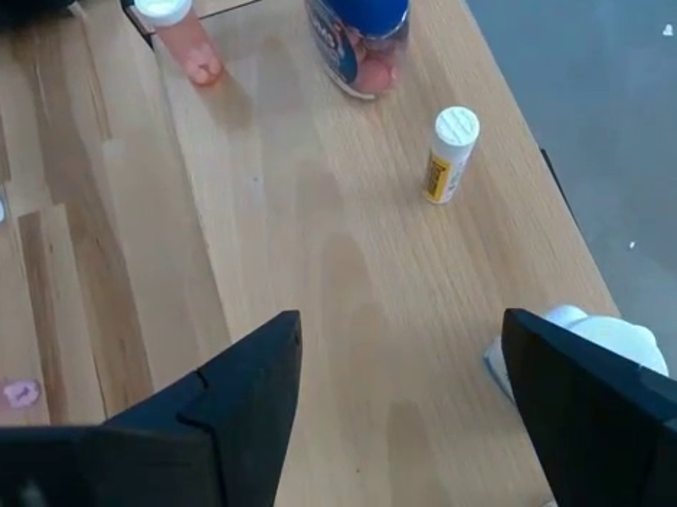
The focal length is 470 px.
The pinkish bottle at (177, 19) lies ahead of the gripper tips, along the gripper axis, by 16 cm.
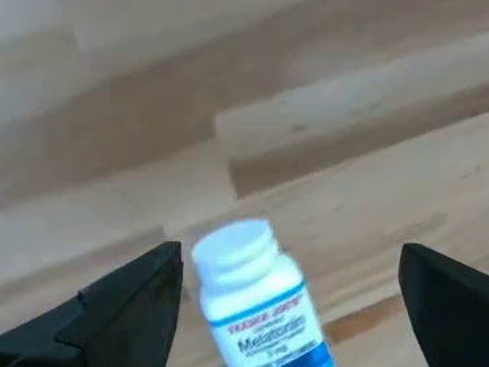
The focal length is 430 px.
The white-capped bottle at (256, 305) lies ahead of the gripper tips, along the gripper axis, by 7 cm.
